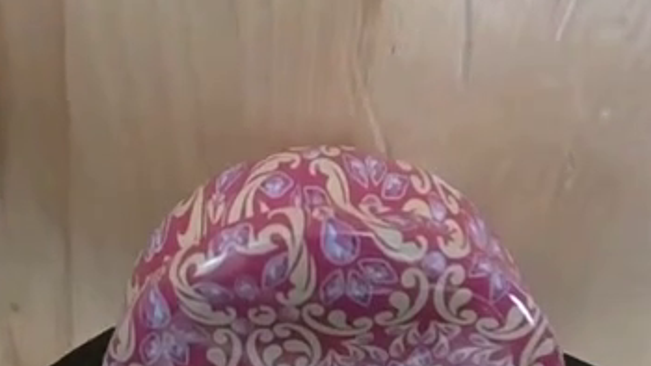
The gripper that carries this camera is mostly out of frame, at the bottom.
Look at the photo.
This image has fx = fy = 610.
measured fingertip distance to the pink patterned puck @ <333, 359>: 0.04 meters
